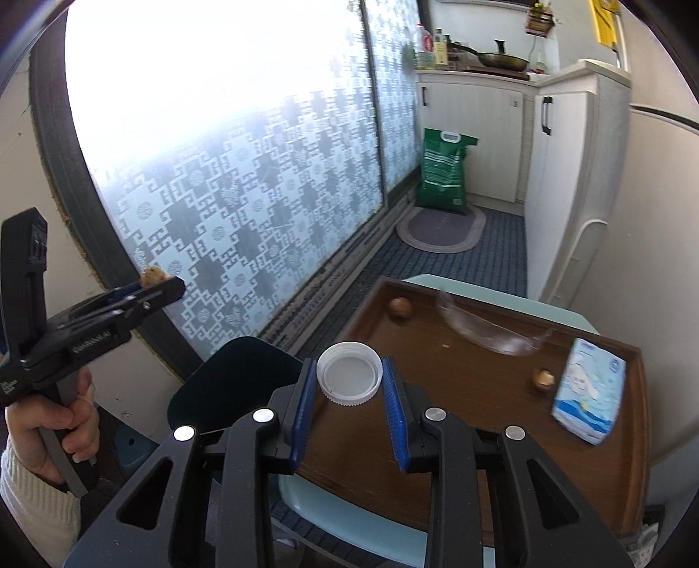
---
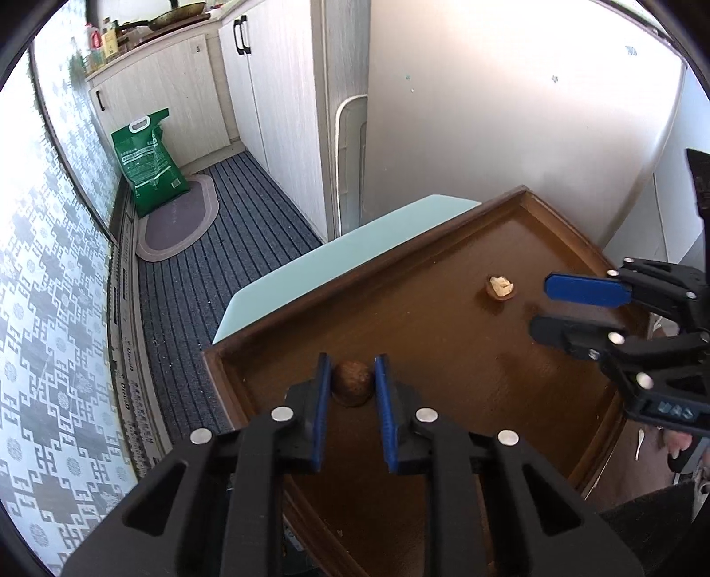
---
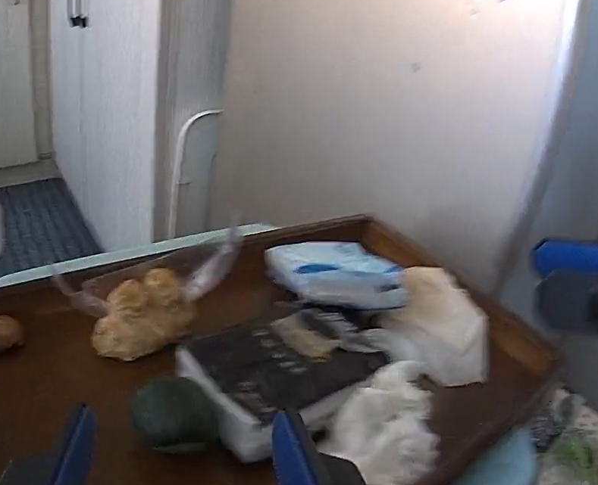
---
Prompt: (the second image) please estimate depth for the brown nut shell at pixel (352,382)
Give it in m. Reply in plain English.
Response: The depth is 0.11 meters.

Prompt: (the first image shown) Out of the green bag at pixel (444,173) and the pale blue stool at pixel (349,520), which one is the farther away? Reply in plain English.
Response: The green bag is more distant.

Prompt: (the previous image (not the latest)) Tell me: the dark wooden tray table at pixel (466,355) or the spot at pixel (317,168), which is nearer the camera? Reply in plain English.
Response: The dark wooden tray table at pixel (466,355), it seems.

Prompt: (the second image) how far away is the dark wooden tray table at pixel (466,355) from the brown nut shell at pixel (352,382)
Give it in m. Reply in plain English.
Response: About 0.06 meters apart.

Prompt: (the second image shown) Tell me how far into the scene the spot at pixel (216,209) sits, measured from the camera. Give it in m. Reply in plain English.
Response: The camera is 0.88 meters from the spot at pixel (216,209).

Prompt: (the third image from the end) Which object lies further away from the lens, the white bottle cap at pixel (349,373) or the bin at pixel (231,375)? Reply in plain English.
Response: That would be the bin.

